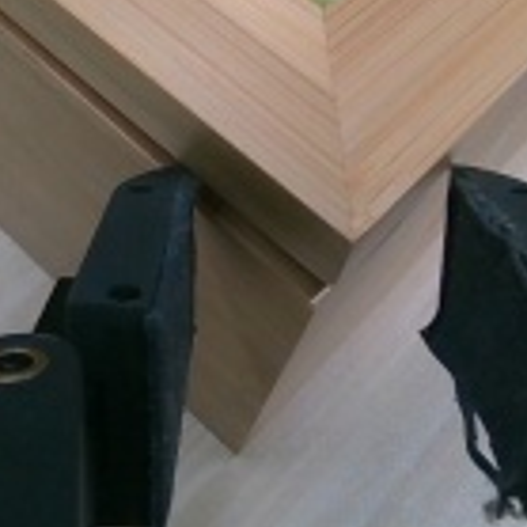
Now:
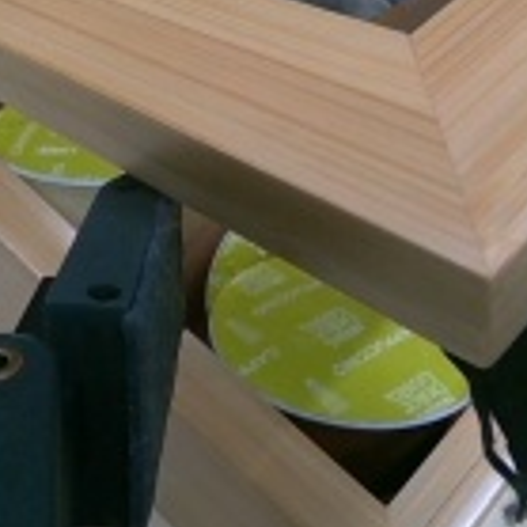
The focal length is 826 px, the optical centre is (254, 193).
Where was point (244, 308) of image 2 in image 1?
hidden
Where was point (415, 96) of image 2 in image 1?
moved
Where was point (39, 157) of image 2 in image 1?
out of view
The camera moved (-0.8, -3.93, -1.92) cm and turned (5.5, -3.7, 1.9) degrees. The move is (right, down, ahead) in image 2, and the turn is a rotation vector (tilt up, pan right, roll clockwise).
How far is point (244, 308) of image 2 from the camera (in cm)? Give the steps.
Match in image 1: hidden, so can't triangulate
Estimated depth ≈ 15.9 cm
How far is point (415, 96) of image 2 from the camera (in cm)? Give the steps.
Match in image 1: it moved, so can't triangulate
Estimated depth ≈ 8.1 cm
